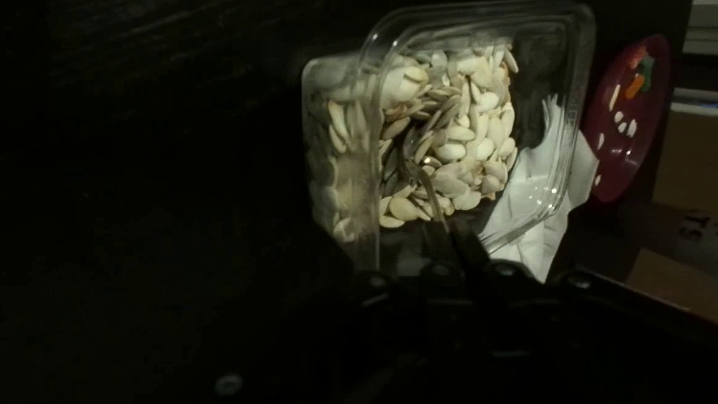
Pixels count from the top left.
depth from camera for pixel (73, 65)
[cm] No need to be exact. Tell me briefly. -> Depth: 16 centimetres.
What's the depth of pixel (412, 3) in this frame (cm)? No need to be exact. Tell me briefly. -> About 26 centimetres.
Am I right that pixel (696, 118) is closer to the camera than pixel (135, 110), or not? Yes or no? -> No
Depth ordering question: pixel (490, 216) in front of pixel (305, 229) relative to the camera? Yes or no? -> No
